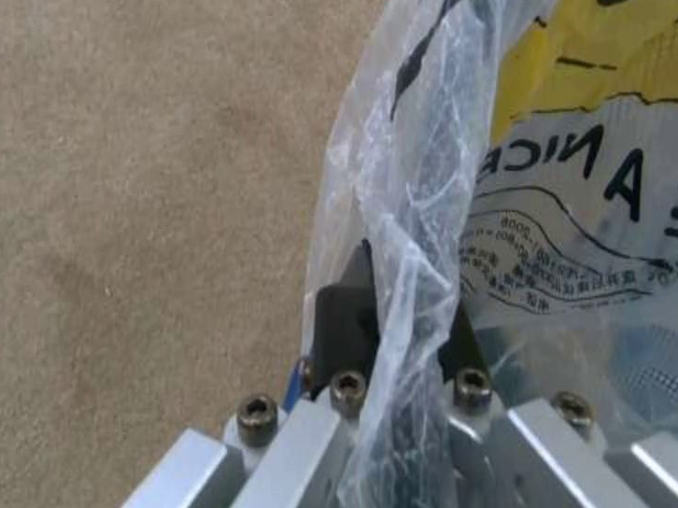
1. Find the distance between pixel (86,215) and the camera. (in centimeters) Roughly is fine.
About 44 centimeters
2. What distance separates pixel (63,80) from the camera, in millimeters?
About 491 millimeters
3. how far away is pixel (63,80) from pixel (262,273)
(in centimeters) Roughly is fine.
About 27 centimeters
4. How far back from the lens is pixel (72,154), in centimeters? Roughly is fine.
About 46 centimeters
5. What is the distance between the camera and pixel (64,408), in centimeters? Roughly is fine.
About 38 centimeters
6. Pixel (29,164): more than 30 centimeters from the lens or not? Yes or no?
Yes
